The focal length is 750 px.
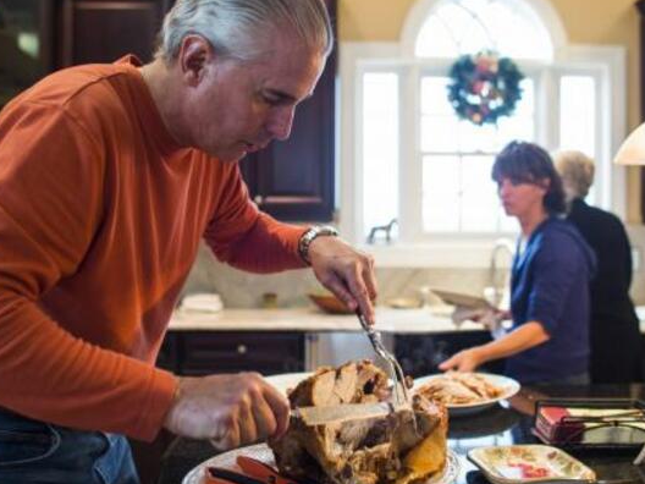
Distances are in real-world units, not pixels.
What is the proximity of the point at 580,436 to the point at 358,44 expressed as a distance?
2.82 meters

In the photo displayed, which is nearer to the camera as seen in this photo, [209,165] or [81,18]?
[209,165]

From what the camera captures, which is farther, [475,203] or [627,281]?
[475,203]

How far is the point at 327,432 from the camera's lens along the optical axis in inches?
40.9

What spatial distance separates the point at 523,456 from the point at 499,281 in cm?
268

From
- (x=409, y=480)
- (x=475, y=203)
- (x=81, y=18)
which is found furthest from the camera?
(x=475, y=203)

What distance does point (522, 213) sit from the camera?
2.41 m

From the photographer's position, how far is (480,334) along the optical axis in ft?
10.1

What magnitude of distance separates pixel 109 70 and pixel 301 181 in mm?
2477

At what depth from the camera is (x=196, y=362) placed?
306cm

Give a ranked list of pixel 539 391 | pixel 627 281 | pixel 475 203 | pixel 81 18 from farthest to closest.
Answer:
pixel 475 203, pixel 81 18, pixel 627 281, pixel 539 391

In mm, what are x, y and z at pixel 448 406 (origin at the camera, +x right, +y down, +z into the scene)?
(242, 314, 1440)

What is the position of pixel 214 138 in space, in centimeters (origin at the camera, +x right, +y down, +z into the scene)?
(-15, -14, 103)

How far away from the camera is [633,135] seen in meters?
1.50

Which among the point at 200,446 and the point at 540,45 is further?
the point at 540,45

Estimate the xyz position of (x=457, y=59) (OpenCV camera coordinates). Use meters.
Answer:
(0.68, -0.93, 3.83)

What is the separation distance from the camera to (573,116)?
3.98 meters

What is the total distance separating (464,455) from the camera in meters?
1.24

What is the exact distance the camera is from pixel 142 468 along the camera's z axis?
8.71 ft

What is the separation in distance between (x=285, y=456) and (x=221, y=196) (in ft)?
1.66

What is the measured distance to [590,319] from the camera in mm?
2768

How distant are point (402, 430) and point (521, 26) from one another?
329cm

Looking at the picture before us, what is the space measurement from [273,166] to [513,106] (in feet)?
4.28
